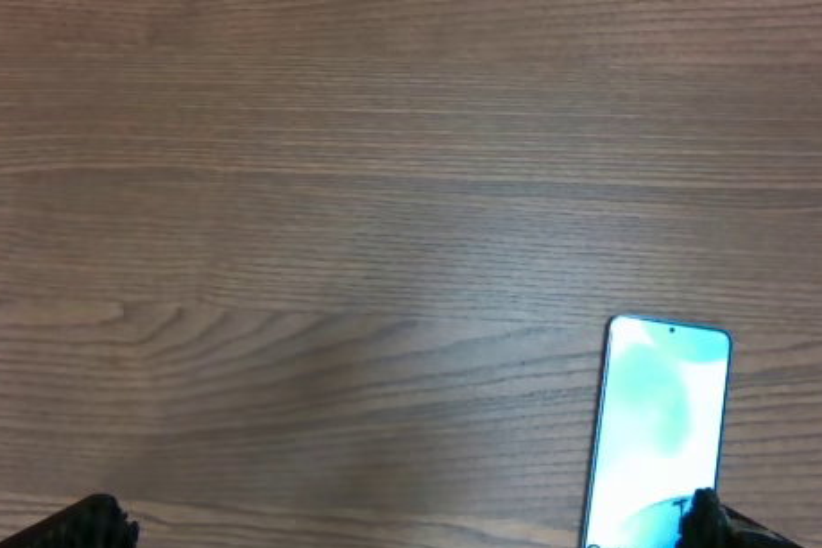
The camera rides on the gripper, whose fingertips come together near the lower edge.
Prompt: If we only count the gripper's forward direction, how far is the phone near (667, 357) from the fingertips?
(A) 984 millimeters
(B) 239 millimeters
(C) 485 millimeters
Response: B

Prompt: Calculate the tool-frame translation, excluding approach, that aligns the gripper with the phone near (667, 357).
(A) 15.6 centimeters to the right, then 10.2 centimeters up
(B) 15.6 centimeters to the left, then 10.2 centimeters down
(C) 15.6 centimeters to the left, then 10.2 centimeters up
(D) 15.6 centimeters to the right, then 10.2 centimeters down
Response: D

